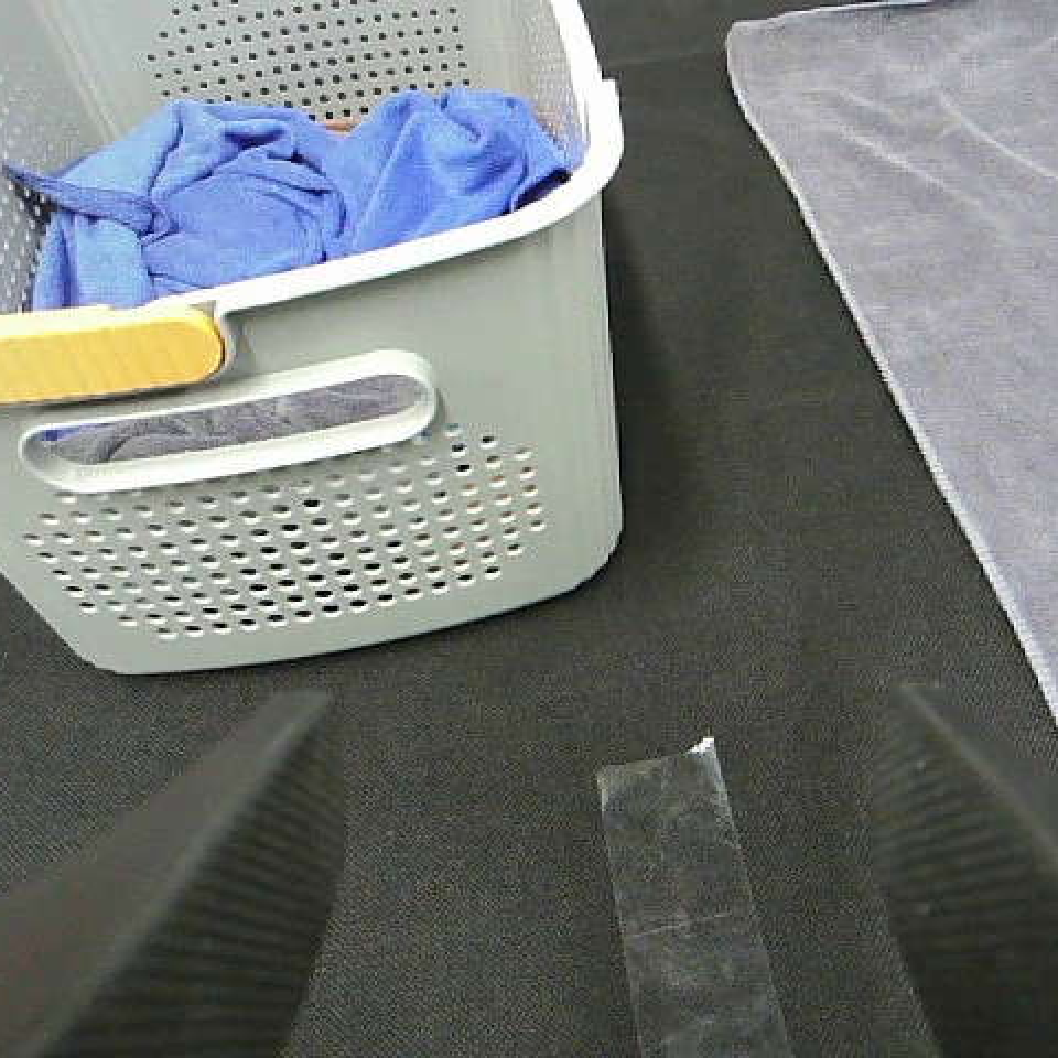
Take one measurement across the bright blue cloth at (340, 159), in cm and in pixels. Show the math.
Physical span ≈ 22.5 cm
Edge pixels: (51, 227), (532, 115)
Span in the image = √((532 − 51)² + (227 − 115)²) = 494 px
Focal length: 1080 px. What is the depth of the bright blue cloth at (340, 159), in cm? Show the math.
Depth = focal length × physical span ÷ span in the image = 1080 × 22.5 ÷ 494 = 49.2 cm
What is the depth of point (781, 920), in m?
0.35
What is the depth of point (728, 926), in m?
0.35
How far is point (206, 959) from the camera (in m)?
0.08
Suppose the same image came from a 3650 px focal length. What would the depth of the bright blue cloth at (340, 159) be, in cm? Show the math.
Depth = focal length × physical span ÷ span in the image = 3650 × 22.5 ÷ 494 = 166.2 cm
